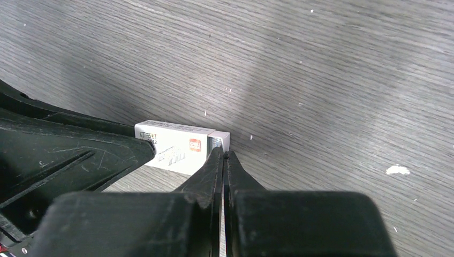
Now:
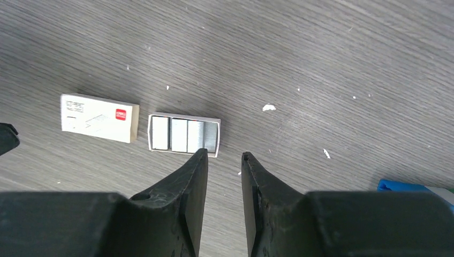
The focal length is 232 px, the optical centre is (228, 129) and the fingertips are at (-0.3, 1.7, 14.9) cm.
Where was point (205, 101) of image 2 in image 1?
[299, 155]
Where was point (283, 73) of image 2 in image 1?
[427, 122]
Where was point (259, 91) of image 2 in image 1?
[383, 146]
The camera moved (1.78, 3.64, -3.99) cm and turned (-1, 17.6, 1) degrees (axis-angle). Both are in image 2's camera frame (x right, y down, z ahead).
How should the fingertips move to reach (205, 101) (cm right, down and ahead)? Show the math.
In image 1: (299, 155)
Lens distortion: small
Corrected for the turn = (299, 155) rotated by (1, -17.6, -1) degrees = (226, 149)
Parallax in y = 149 − 101 = 48 px
Pixels from centre = 149 − 129 = 20 px
Depth = (focal length × move down − pixels from centre × move ahead) / parallax = (232 × 3.64 − 20 × (-3.99)) / 48 = (844.48 − (-79.8)) / 48 = 924.28 / 48 = 19.3 cm
Right of the camera = (x − centre x) × depth / focal length = (205 − 228) × 19.3 / 232 = -1.9 cm
Down from the camera = (y − centre y) × depth / focal length = (101 − 129) × 19.3 / 232 = -2.3 cm
Offset = (right, down, depth) − fingertips = (-1.9, -2.3, 19.3) − (-0.3, 1.7, 14.9) = (-1.6, -4.0, 4.4) cm
Would the fingertips close on that exact spot? no
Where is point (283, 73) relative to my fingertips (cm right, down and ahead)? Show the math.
In image 1: (427, 122)
Lens distortion: small
Corrected for the turn = (427, 122) rotated by (1, -17.6, -1) degrees = (327, 117)
Parallax in x = 327 − 283 = 44 px
Pixels from centre = 327 − 228 = 99 px
Depth = (focal length × move right − pixels from centre × move ahead) / parallax = (232 × 1.78 − 99 × (-3.99)) / 44 = (412.96 − (-395.01)) / 44 = 807.97 / 44 = 18.4 cm
Right of the camera = (x − centre x) × depth / focal length = (283 − 228) × 18.4 / 232 = 4.4 cm
Down from the camera = (y − centre y) × depth / focal length = (73 − 129) × 18.4 / 232 = -4.4 cm
Offset = (right, down, depth) − fingertips = (4.4, -4.4, 18.4) − (-0.3, 1.7, 14.9) = (4.7, -6.1, 3.5) cm
Would the fingertips close on that exact spot? no
